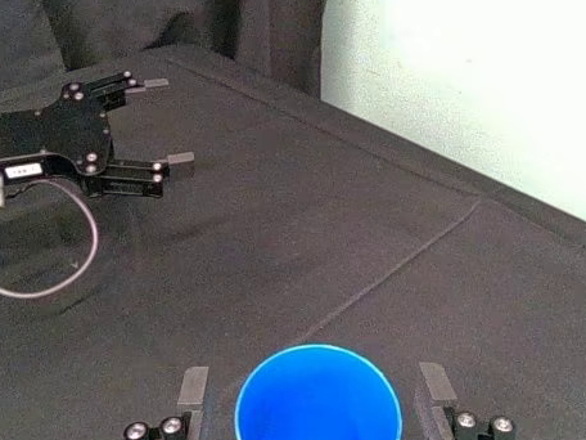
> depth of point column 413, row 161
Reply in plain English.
The camera is 0.525 metres from point column 413, row 161.
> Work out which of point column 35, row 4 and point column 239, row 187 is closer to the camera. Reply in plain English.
Point column 239, row 187 is closest.
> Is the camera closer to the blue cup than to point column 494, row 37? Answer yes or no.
Yes
